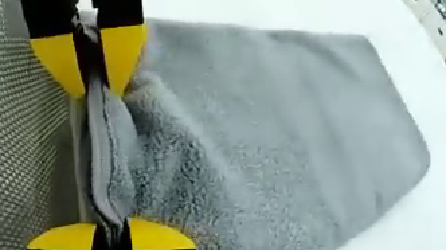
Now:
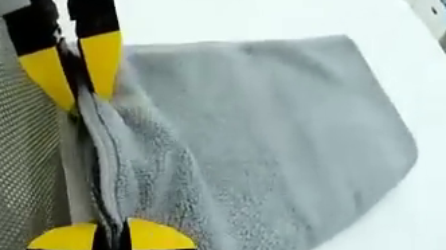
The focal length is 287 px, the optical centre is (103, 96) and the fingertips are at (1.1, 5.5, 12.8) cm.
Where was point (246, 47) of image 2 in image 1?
[271, 33]
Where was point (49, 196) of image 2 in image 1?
[47, 183]
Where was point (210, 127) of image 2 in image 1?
[237, 108]
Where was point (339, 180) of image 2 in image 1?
[361, 177]
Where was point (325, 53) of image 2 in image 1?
[346, 49]
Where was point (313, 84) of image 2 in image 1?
[337, 77]
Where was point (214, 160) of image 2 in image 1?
[243, 145]
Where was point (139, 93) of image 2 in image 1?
[154, 81]
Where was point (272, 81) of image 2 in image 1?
[297, 70]
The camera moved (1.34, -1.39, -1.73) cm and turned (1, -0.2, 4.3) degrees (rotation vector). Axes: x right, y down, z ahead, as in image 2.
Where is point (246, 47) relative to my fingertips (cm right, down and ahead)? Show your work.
Match in image 1: (271, 33)
Lens distortion: too large to triangulate
Depth ~ 21.6 cm
Right of the camera ~ 11.9 cm
Down from the camera ~ -4.0 cm
Offset = (right, down, depth) - fingertips = (11.9, -4.0, 21.6) - (1.1, 5.5, 12.8) = (10.8, -9.5, 8.8) cm
Between the fingers? no
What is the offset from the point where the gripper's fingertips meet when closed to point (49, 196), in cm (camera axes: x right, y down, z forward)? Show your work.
Match in image 1: (47, 183)
Lens distortion: too large to triangulate
Depth ~ 16.2 cm
Right of the camera ~ -3.3 cm
Down from the camera ~ 6.0 cm
Offset = (right, down, depth) - fingertips = (-3.3, 6.0, 16.2) - (1.1, 5.5, 12.8) = (-4.4, 0.5, 3.4) cm
Between the fingers? no
